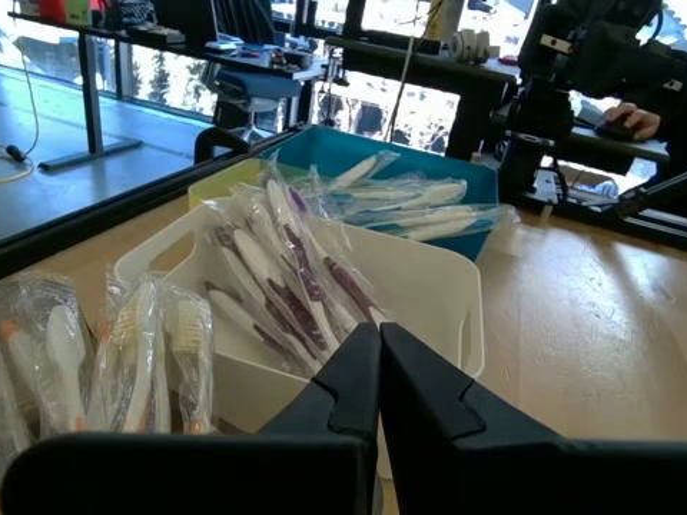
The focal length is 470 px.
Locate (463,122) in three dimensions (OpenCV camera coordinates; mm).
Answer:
(277, -314, 1084)

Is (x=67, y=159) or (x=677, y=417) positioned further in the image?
(x=67, y=159)

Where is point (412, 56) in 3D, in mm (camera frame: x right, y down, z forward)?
(157, -456, 1056)

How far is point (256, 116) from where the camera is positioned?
3421mm

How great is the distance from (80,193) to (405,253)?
2635mm

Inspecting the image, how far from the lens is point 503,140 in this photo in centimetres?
70.4

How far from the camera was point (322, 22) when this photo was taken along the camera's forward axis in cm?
339.8

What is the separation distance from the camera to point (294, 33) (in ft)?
11.405

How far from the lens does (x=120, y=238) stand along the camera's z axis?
42.4 cm

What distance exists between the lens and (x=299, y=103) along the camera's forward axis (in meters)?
2.395

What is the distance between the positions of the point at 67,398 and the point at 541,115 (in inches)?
25.39

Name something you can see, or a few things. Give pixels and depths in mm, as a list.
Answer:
- white bin (435, 306): 329 mm

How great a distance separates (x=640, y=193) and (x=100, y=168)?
2961mm

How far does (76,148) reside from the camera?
301.0 cm

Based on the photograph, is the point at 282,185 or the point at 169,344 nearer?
the point at 169,344

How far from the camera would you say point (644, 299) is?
0.502m

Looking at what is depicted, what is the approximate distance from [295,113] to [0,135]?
6.794 ft

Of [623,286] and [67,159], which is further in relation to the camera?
[67,159]
